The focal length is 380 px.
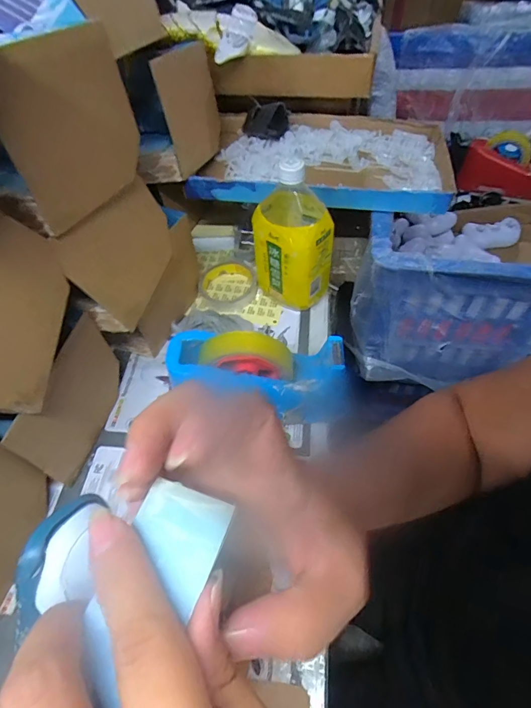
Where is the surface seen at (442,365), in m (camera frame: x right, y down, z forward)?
(0.297, 0.019, 0.643)

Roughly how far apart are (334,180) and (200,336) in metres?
0.35

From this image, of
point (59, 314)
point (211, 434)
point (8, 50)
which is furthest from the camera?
point (59, 314)

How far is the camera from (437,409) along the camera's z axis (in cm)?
34.6

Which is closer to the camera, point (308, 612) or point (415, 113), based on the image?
point (308, 612)

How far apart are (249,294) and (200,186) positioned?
0.16 m

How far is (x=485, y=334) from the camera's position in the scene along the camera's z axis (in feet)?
1.89

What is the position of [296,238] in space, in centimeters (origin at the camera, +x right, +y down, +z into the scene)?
(3.7, -13.8, 45.7)

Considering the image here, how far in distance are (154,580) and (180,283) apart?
1.502 ft

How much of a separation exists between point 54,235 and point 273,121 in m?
0.39

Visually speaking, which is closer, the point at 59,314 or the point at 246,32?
the point at 59,314

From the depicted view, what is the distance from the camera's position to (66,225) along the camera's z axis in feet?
1.17

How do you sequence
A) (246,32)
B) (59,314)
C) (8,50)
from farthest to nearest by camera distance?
(246,32) > (59,314) > (8,50)

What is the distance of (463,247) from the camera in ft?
2.66

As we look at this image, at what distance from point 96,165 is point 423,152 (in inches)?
18.87

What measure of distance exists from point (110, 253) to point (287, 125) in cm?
37.4

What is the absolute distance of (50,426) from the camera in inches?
16.94

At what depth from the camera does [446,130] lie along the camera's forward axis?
1.06 meters

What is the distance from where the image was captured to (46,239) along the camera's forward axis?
0.35 m

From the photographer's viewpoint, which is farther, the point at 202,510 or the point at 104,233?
the point at 104,233

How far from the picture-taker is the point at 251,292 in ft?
1.91

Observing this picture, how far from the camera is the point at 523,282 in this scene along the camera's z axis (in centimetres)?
47.0

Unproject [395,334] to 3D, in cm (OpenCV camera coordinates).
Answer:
(20.0, -3.0, 59.0)
